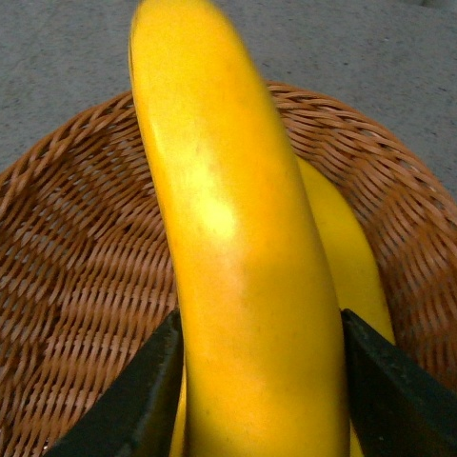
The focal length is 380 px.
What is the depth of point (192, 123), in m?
0.082
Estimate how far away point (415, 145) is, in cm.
27.8
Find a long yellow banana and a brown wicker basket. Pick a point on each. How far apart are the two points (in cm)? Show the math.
Long yellow banana: at (267, 383), depth: about 7.5 cm
Brown wicker basket: at (47, 288), depth: about 21.6 cm
Offset in the image plane: about 10.6 cm
Depth offset = 21.6 - 7.5 = 14.1 cm
Straight-line distance = sqrt(offset in the image plane^2 + depth offset^2) = sqrt(10.6^2 + 14.1^2) = 17.6 cm
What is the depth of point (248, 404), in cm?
7.5
